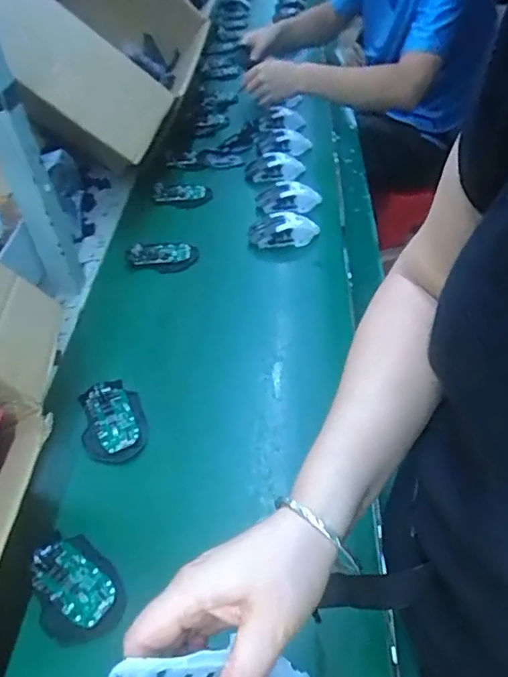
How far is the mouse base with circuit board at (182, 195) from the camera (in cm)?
100.0
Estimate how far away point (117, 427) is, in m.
0.627
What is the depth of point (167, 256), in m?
0.856
